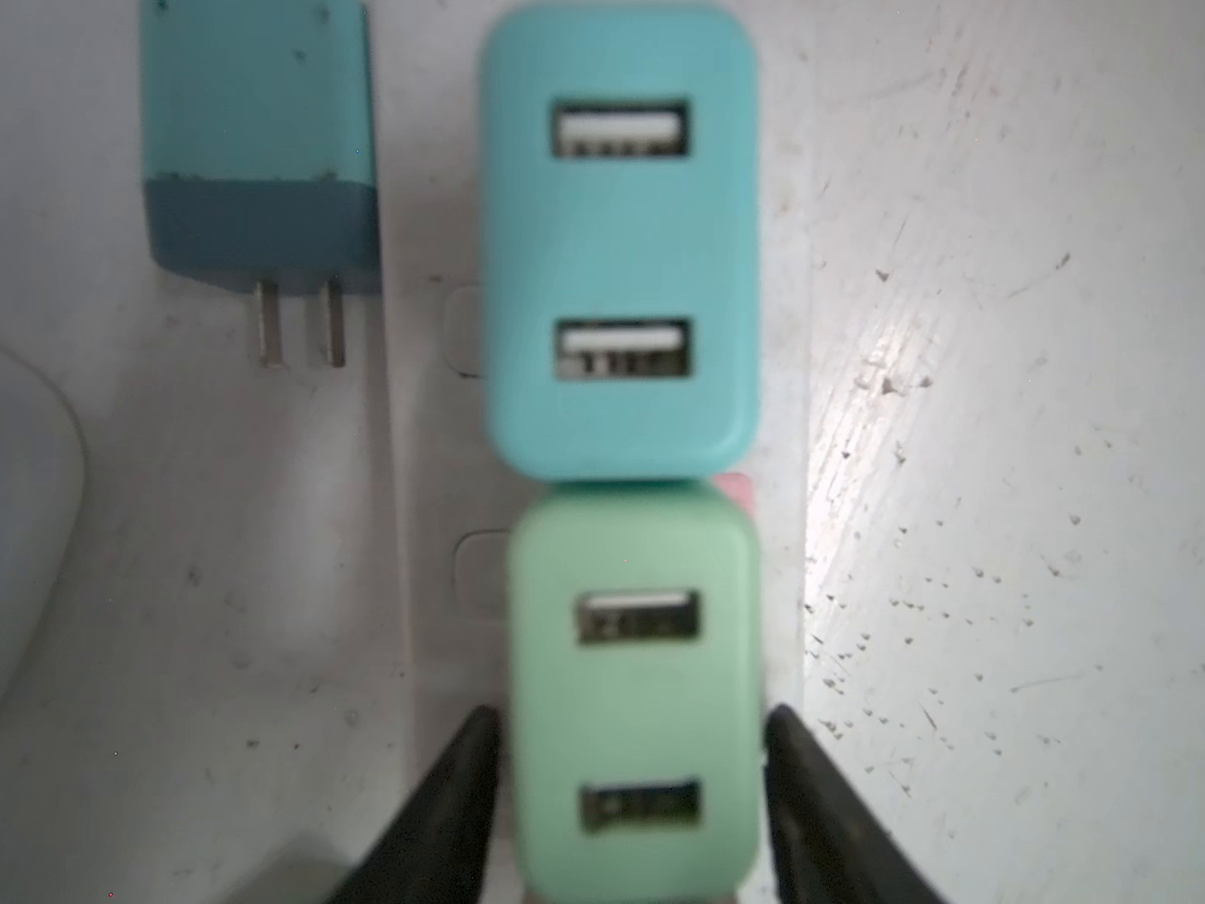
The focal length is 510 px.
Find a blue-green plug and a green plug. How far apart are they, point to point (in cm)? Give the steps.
Blue-green plug: pixel (620, 234), depth: about 4.5 cm
Green plug: pixel (635, 697), depth: about 5.0 cm
Difference across the image: about 4.1 cm
Depth difference = 5.0 - 4.5 = 0.5 cm
Straight-line distance = sqrt(difference across the image^2 + depth difference^2) = sqrt(4.1^2 + 0.5^2) = 4.1 cm
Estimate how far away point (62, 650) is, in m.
0.120
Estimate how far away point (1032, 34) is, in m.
0.121
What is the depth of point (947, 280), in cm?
12.5
